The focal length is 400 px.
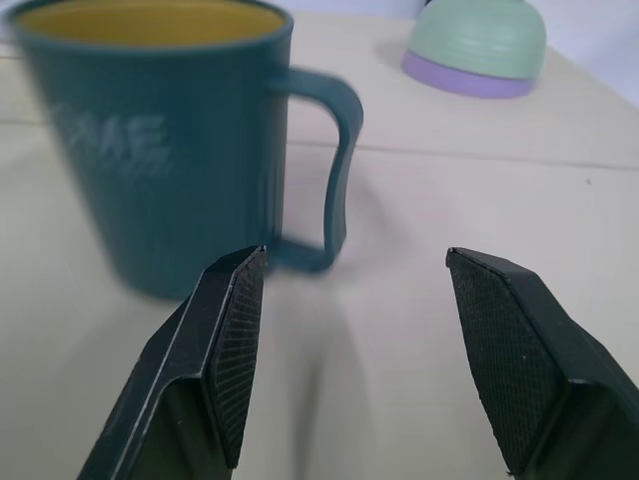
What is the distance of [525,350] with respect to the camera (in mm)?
64

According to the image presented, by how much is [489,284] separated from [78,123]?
0.11 meters

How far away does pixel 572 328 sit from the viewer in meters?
0.06

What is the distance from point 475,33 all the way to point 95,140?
36.1cm

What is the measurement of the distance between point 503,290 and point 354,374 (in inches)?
3.21

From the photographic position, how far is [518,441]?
6.7 cm

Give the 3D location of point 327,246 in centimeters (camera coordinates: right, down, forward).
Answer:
(0.5, 0.3, 15.9)

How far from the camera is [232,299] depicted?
0.231 feet

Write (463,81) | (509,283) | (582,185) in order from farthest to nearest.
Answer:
1. (463,81)
2. (582,185)
3. (509,283)

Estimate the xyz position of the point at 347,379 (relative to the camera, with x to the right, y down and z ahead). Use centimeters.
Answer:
(1.2, 5.0, 14.0)

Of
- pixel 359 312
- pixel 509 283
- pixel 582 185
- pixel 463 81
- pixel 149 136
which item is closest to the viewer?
pixel 509 283

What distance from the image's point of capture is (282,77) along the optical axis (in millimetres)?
120

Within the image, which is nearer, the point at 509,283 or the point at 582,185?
the point at 509,283

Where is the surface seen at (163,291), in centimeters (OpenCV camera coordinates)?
(-6.0, 2.0, 15.5)

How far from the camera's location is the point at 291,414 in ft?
0.43

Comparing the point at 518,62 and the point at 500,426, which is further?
the point at 518,62

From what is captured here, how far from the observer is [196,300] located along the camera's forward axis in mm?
69

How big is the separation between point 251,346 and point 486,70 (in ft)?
1.23

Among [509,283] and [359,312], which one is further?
[359,312]

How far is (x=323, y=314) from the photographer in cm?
15.9

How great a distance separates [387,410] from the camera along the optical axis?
131mm

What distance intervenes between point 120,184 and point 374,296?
0.345 ft

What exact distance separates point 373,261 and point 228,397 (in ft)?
0.41
